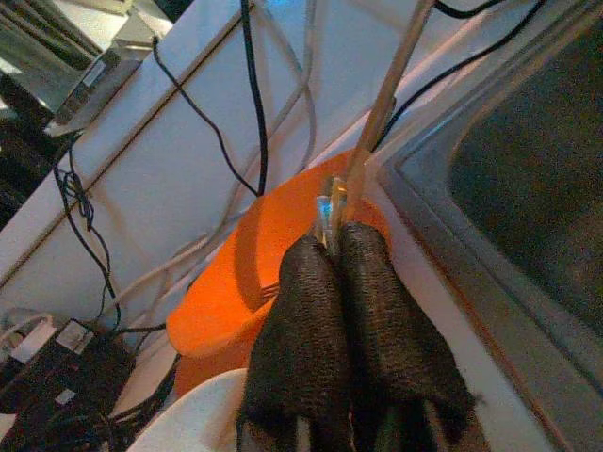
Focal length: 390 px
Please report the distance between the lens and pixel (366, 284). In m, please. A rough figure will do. Roughly 0.07 metres from the viewpoint.
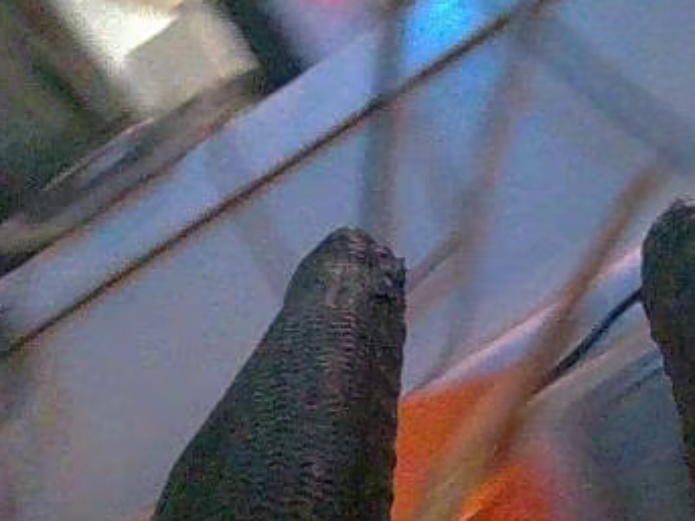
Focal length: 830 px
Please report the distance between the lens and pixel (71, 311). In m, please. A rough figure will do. Roughly 0.53 metres from the viewpoint.
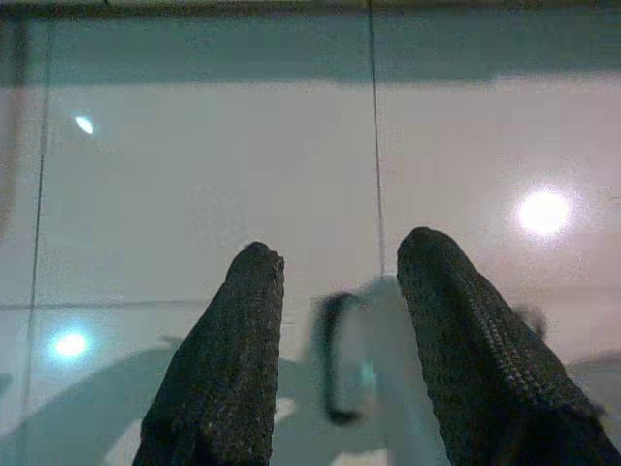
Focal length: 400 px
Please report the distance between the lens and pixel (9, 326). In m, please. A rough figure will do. Roughly 0.61 metres from the viewpoint.
